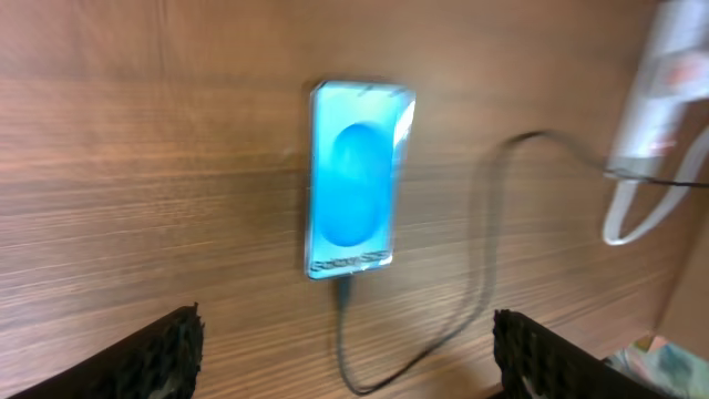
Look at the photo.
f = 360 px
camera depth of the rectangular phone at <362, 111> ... 9.7 in.
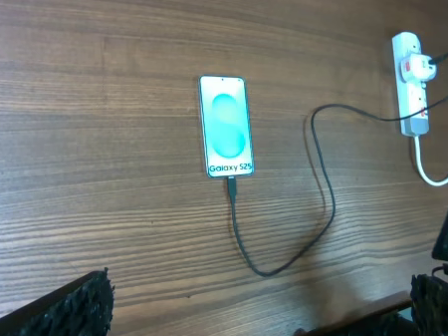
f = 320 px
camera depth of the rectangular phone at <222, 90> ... 18.4 in.
